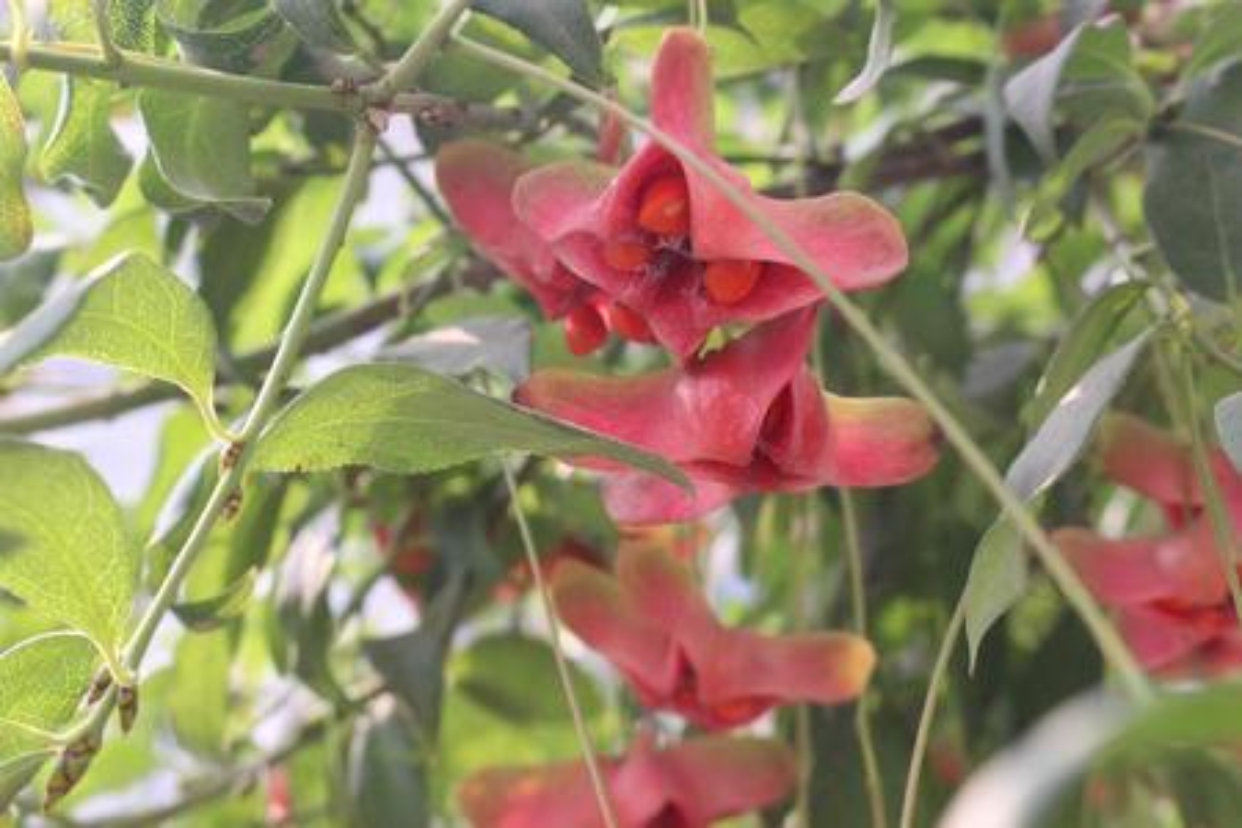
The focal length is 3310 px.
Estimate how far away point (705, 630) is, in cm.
22.0
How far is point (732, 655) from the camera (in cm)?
21.9
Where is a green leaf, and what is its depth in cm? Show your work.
Location: (420, 426)
Edges: (277, 420), (680, 476)
Apparent size = √((680 - 277)² + (476 - 420)²) = 407 px
Physical size ≈ 2.2 cm
Depth = focal length · physical size / apparent size = 3310 · 2.2 / 407 = 17.9 cm
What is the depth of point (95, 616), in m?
0.181
